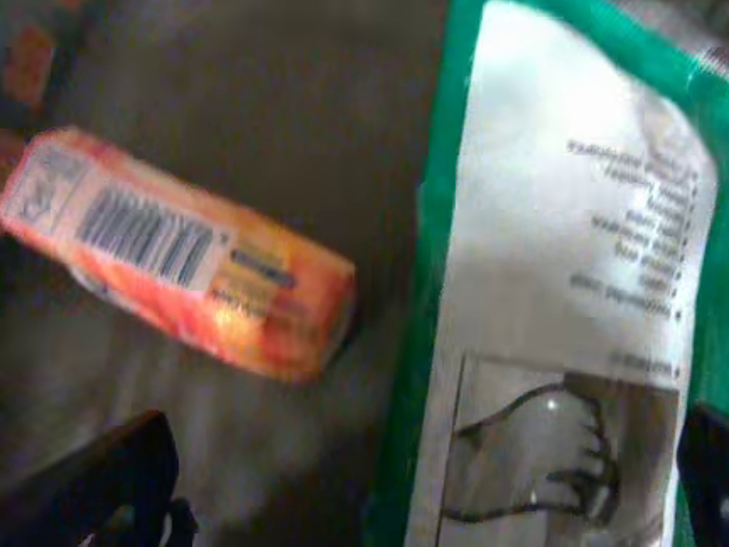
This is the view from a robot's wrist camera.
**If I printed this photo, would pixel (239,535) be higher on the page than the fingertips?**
no

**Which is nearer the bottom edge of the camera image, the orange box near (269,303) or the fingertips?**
the fingertips

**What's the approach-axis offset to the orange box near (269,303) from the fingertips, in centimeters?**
roughly 2.9 cm

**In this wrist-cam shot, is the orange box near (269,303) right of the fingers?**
no

